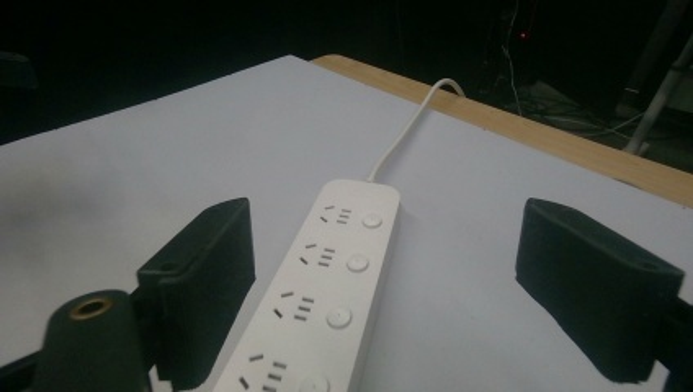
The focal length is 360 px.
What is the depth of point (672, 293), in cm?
6.4
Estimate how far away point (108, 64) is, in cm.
60.1
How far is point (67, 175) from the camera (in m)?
0.389
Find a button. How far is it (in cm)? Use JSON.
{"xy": [340, 314], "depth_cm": 21.0}
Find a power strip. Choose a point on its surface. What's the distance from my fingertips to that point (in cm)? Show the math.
Where the fingertips would meet: at (374, 216), depth ≈ 11.2 cm
Power strip: at (301, 347), depth ≈ 19.7 cm
Forward = object depth − fingertip depth = 19.7 − 11.2 = 8.5 cm
Right of the fingertips ≈ -3.4 cm
Down from the fingertips ≈ 7.8 cm
Total distance = √(forward² + right² + down²) = √(8.5² + (-3.4)² + 7.8²) = 12.0 cm
